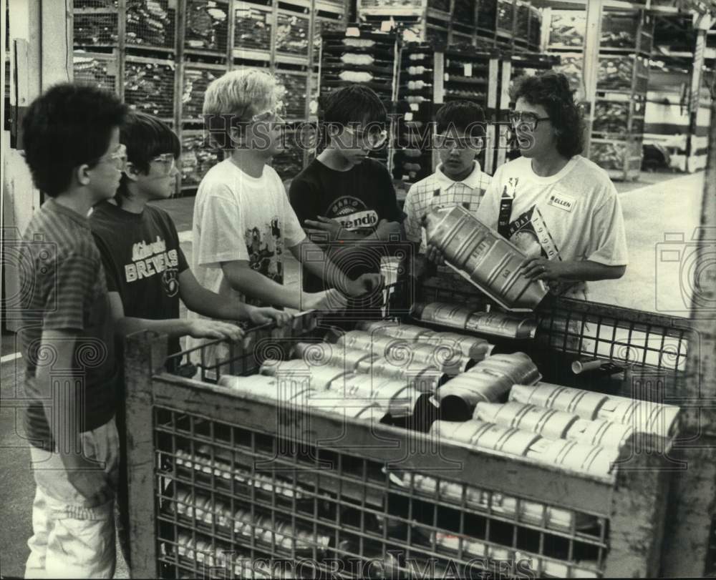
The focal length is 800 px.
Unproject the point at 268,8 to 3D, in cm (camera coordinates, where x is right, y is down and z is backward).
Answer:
(-110, -348, -989)

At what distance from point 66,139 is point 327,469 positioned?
0.86 metres

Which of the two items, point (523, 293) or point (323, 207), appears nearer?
point (523, 293)

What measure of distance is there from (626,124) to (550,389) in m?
13.6

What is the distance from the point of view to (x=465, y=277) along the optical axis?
2154 millimetres

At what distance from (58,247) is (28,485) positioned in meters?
1.93

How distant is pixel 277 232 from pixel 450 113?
126 cm

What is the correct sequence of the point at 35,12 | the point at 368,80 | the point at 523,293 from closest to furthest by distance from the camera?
1. the point at 523,293
2. the point at 35,12
3. the point at 368,80

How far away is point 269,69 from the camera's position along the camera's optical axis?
10.2 m

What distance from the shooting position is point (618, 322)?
2.18 m

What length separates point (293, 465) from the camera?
4.50 ft

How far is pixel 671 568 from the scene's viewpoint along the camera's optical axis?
122cm

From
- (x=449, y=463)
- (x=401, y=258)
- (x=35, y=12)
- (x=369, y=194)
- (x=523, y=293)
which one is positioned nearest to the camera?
(x=449, y=463)

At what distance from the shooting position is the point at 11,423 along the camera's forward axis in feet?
12.6

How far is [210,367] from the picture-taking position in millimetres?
1658

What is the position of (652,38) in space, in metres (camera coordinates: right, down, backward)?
(5.76, -4.93, -15.62)

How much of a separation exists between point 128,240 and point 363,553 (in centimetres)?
107

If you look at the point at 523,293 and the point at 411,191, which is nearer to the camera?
the point at 523,293

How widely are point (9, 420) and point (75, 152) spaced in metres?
2.65

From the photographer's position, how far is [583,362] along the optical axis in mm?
2111

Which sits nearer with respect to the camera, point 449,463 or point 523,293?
point 449,463

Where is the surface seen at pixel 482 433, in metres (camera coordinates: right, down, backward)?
(0.22, 0.25, -1.42)

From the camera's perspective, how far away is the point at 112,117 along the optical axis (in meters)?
1.67
